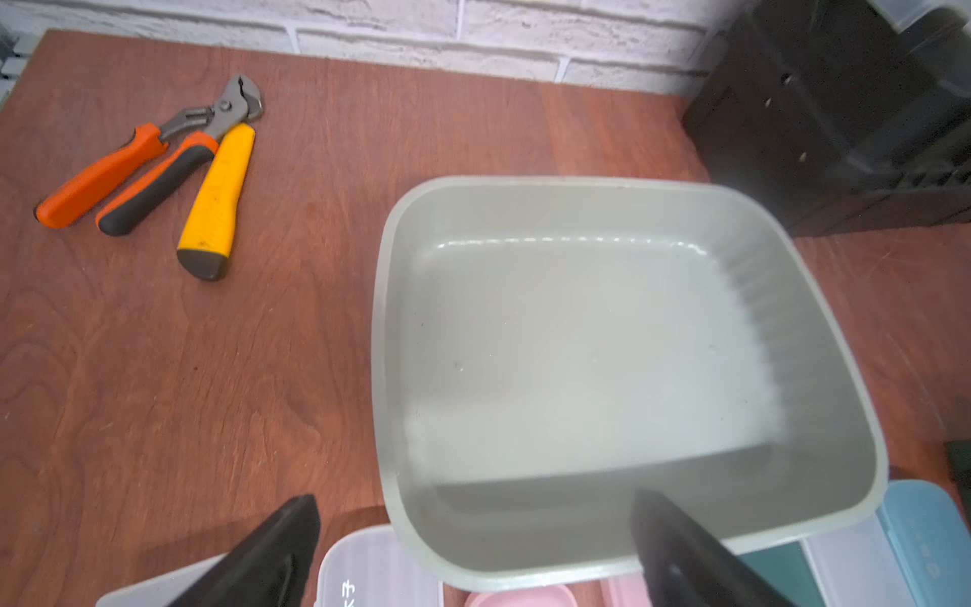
Do we move right or left to line up with the yellow handle? left
tell me up or down in the wrist image to point at the yellow handle up
